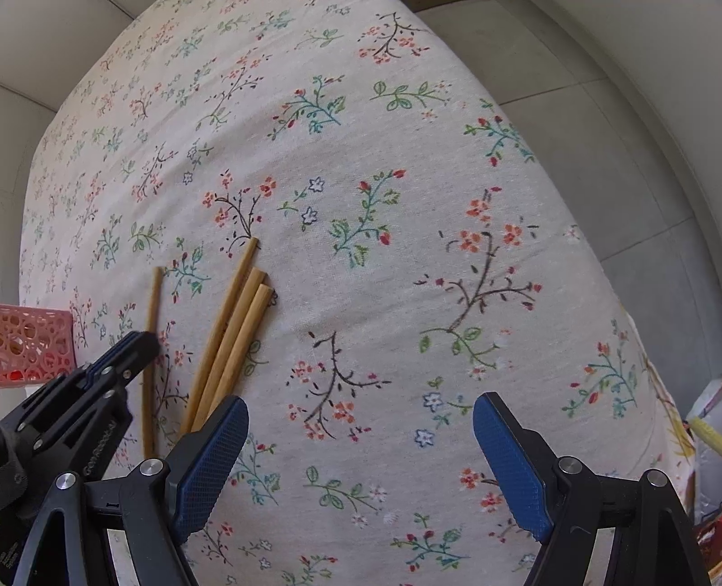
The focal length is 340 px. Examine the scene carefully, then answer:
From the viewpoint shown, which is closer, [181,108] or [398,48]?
[398,48]

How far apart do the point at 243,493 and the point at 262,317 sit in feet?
0.35

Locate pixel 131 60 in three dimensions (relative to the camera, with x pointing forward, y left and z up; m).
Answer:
(0.257, 0.287, 0.304)

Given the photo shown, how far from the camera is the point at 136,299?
0.20 metres

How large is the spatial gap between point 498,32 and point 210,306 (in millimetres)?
691

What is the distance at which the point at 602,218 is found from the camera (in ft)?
1.31

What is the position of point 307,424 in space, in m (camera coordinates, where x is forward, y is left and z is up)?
(0.161, 0.028, -0.061)

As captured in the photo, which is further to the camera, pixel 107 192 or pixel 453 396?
pixel 107 192

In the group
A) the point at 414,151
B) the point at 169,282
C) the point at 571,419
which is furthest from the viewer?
the point at 169,282

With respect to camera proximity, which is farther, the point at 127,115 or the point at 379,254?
the point at 127,115

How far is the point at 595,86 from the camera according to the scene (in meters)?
0.40

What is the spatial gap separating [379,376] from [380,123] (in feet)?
0.42

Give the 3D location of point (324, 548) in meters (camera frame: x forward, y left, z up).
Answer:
(0.155, 0.022, -0.140)

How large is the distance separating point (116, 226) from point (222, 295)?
142mm

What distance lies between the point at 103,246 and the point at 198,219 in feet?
0.40

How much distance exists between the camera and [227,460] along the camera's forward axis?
0.07 metres

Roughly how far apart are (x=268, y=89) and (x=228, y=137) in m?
0.04

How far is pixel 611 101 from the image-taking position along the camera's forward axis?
39.2 cm

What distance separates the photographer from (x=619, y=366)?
12.2 cm

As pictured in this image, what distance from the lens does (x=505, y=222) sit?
5.50 inches

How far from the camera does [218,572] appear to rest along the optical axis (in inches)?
6.82

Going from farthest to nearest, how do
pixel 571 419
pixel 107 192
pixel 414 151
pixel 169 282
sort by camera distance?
pixel 107 192 → pixel 169 282 → pixel 414 151 → pixel 571 419

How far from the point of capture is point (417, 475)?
14.5cm
